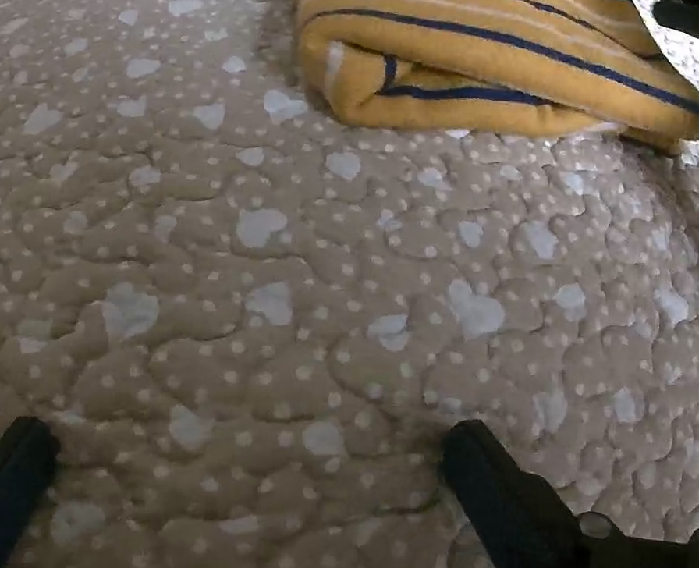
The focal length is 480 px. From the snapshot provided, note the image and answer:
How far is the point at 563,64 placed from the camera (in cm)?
16.9

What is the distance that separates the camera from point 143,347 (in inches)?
4.41

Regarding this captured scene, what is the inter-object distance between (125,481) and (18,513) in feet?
0.089

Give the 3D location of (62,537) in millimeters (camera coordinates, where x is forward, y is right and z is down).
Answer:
(82, -61, 58)

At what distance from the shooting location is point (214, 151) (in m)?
0.153

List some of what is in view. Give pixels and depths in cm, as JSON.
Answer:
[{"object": "bed quilt", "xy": [177, 231], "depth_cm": 13.3}, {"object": "folded yellow striped sweater", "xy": [473, 20], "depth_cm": 16.4}]

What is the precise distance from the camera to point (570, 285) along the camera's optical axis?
15.2cm

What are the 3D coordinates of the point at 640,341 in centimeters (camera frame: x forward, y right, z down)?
(14.8, 10.5, 2.0)

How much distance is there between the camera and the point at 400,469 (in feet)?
0.364

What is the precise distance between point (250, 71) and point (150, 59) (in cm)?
4.5

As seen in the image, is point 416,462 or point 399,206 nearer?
point 416,462

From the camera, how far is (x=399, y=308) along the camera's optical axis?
134 mm

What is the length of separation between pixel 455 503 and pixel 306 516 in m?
0.038

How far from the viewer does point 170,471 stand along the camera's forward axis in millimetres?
98

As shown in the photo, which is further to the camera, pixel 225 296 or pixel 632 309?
pixel 632 309

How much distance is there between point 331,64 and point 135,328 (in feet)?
0.363

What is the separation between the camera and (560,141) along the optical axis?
0.198 m

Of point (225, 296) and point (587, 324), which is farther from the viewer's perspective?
point (587, 324)
